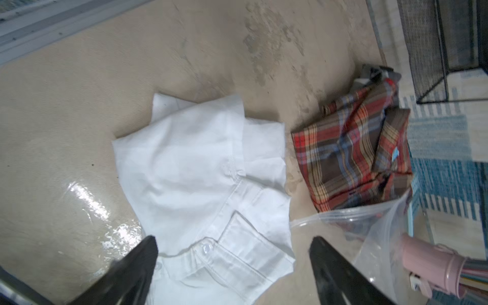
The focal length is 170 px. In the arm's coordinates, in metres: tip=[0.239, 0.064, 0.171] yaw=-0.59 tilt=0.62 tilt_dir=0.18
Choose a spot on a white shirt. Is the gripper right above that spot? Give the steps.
White shirt: at (201, 171)
Where the gripper would land: (190, 187)
Gap right in the picture ≈ 0.014 m
Gap up in the picture ≈ 0.018 m
Picture right, in the arm's axes = (cos(yaw), sin(yaw)) = (cos(-0.59), sin(-0.59)) = (0.831, -0.556)
Picture up, in the arm's axes = (-sin(yaw), cos(yaw)) = (0.556, 0.831)
Move = gap right × picture right + gap up × picture up = 0.014 × (0.831, -0.556) + 0.018 × (0.556, 0.831) = (0.022, 0.007) m
Goal = tip + move = (0.239, 0.064) + (0.022, 0.007) = (0.261, 0.071) m
Length of the move = √(0.022² + 0.007²) = 0.023 m
Lined up (within 0.02 m)? 0.023 ≥ 0.02, so no
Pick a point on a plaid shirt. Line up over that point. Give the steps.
Plaid shirt: at (351, 155)
Where the gripper would land: (190, 187)
Gap right in the picture ≈ 0.283 m
Gap up in the picture ≈ 0.026 m
Picture right, in the arm's axes = (cos(yaw), sin(yaw)) = (cos(-0.59), sin(-0.59)) = (0.831, -0.556)
Picture up, in the arm's axes = (-sin(yaw), cos(yaw)) = (0.556, 0.831)
Move = gap right × picture right + gap up × picture up = 0.283 × (0.831, -0.556) + 0.026 × (0.556, 0.831) = (0.250, -0.136) m
Goal = tip + move = (0.239, 0.064) + (0.250, -0.136) = (0.489, -0.072) m
Length of the move = √(0.250² + (-0.136)²) = 0.285 m
Lined up already (within 0.02 m)? 0.285 ≥ 0.02, so no
